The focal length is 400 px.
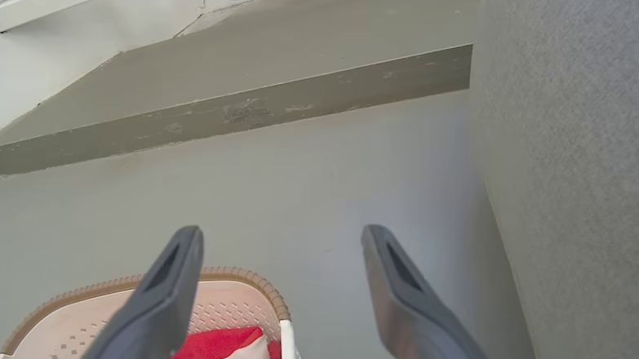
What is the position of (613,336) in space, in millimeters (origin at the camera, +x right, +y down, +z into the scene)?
(124, 67, 178)

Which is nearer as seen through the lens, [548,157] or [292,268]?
[548,157]

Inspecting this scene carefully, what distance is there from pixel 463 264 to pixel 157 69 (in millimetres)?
613

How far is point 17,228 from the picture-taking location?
63.7 cm

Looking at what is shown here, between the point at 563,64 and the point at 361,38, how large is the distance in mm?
440

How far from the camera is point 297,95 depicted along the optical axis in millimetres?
616

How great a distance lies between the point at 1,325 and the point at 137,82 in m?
0.460

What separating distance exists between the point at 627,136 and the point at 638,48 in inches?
1.44

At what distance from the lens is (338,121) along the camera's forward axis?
62.8cm

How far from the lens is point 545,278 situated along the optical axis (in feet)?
0.793

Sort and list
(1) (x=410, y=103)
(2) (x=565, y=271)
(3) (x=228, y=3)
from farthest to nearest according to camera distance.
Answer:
(3) (x=228, y=3) > (1) (x=410, y=103) > (2) (x=565, y=271)

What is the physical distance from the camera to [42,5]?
2.058ft

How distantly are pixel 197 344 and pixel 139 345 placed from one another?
0.350 m

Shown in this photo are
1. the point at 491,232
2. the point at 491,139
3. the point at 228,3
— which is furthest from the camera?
the point at 228,3

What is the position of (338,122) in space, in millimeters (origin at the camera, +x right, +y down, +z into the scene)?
(28, -85, 626)

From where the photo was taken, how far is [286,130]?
640 millimetres

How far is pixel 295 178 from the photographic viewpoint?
1.877 ft

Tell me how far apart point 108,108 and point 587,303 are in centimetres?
71.7

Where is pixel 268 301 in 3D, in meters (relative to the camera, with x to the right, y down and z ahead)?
(-0.042, 0.103, 0.327)

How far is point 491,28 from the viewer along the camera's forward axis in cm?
31.9

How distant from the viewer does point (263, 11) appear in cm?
76.5

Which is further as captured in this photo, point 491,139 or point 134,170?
point 134,170

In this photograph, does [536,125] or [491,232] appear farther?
[491,232]
